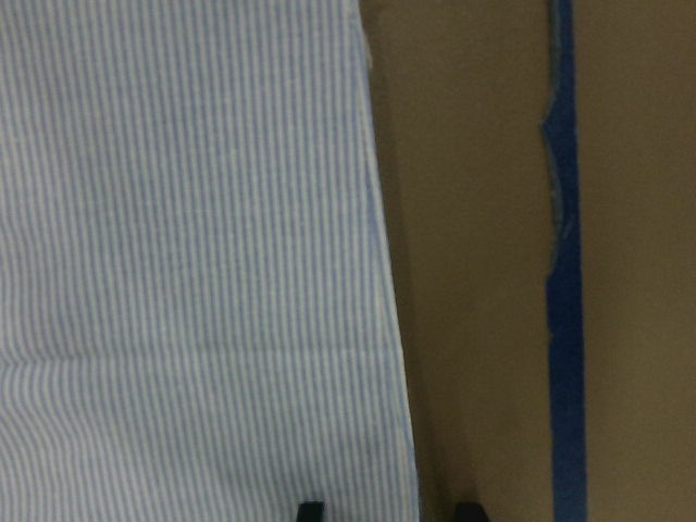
<question>Estimate the camera's range to the point at [445, 113]. (Unit: cm) Digits only.</question>
<answer>13.2</answer>
<question>I'd like the distance from the camera to the point at [359, 389]. (Unit: cm) Digits only.</question>
<answer>14.4</answer>
<question>Does the gap between the lens and the point at [30, 171] exceed 7 centimetres? (Y/N)</question>
<answer>Y.</answer>
